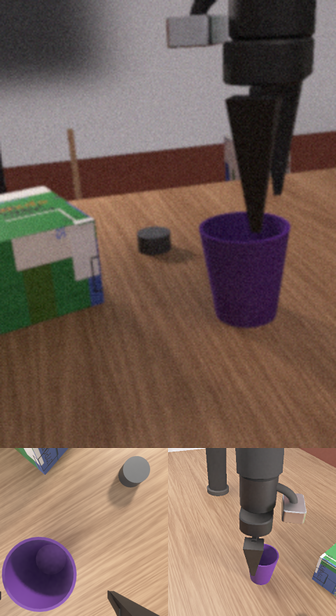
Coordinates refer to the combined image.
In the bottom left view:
left or right from the fingertips to the cylinder ... right
TCP to the cylinder along tool axis ... 69 mm
